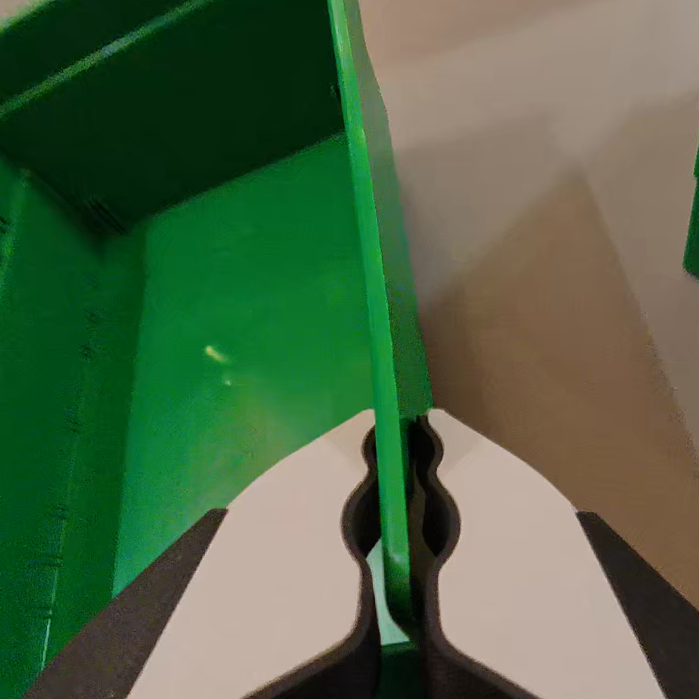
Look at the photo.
### What's the distance between the surface at (601,7) and the surface at (342,431), in cm? Roughly is fine. Don't use digits.
thirty-three centimetres

### How far back from the lens is the surface at (682,159), in cm? Roughly is fine. Don't use digits.
twenty-seven centimetres

### Estimate the camera's range to the surface at (177,44). Answer in cm. Roughly is fine. Don't use digits.
twenty-nine centimetres

### Hey, which is nearer the camera, the surface at (342,431) or the surface at (559,412)?
the surface at (342,431)

### What's the distance to the surface at (346,246) from the camera position, in cm? Roughly is fine. Don't use digits.
twenty-eight centimetres

### Estimate the distance between the camera and the surface at (601,7). Answer in cm. Roughly is fine. Don't use digits.
thirty-four centimetres

### How far is the surface at (682,159) from the surface at (156,297), in cm? Roughly is fine. Don't use digits.
twenty-seven centimetres

